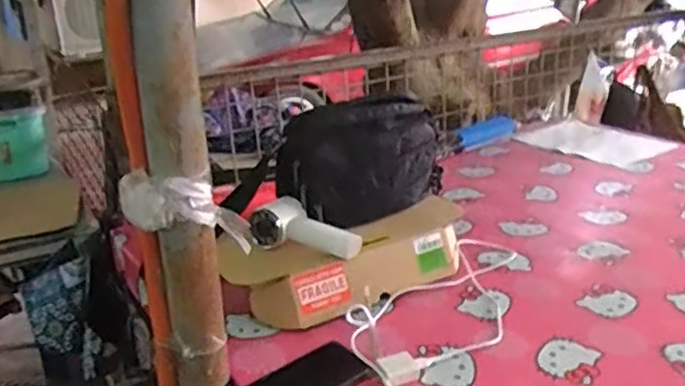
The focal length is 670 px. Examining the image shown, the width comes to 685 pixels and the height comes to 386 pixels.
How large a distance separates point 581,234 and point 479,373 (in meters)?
0.434

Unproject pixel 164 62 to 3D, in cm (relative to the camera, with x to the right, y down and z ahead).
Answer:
(-16.5, -12.1, 61.9)

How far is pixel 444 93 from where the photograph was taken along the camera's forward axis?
160.6 centimetres

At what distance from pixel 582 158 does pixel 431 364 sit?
85.3 centimetres

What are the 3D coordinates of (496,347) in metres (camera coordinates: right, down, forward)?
(0.189, 0.190, 0.817)

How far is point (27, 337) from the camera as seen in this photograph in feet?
7.567

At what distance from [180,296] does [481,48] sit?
1.167 m

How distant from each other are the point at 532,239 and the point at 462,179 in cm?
26.3

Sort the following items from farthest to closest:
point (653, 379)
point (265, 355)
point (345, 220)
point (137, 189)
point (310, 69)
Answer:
point (310, 69)
point (345, 220)
point (265, 355)
point (653, 379)
point (137, 189)

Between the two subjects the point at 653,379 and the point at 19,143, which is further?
the point at 19,143

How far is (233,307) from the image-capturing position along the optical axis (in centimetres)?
88.5

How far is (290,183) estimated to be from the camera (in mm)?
945

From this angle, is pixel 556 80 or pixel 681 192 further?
pixel 556 80

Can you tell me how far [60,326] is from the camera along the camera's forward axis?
4.027 feet

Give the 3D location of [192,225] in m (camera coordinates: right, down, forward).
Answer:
(-0.152, 0.033, 0.676)

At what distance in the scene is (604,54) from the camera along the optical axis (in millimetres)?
1820

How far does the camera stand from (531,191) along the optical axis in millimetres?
1292

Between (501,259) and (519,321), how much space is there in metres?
0.175

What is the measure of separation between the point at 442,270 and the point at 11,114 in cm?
139.0

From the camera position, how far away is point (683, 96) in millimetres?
2146

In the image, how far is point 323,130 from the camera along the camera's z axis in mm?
971

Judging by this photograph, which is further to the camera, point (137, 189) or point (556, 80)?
point (556, 80)

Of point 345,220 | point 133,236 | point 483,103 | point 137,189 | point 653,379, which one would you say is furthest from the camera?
point 483,103
